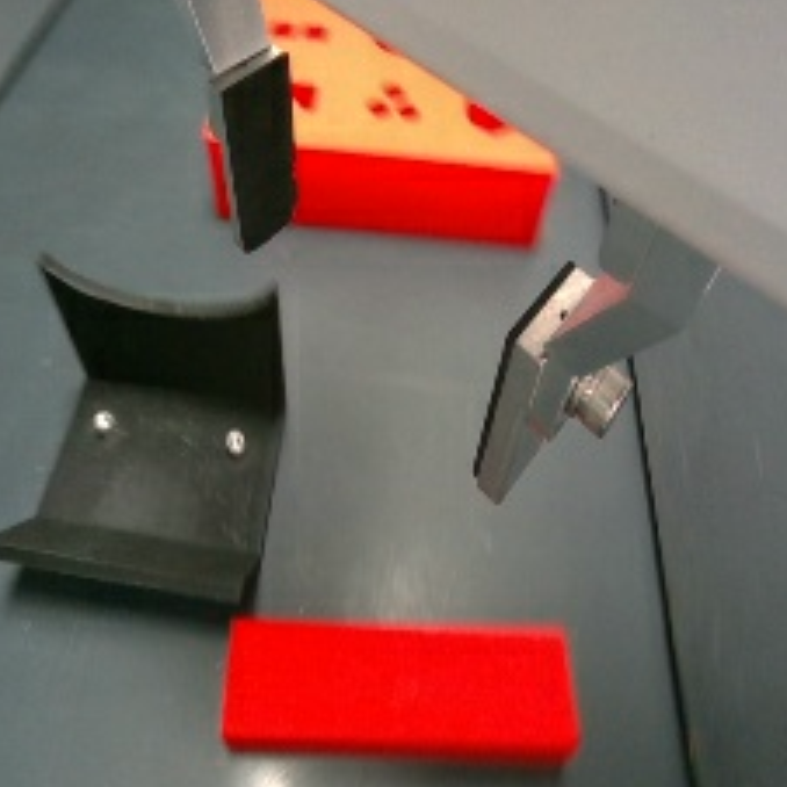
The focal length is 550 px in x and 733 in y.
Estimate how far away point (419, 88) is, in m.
0.383
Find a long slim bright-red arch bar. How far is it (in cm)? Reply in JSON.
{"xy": [315, 687], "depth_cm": 23.2}
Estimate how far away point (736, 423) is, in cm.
27.4
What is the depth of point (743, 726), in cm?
22.8
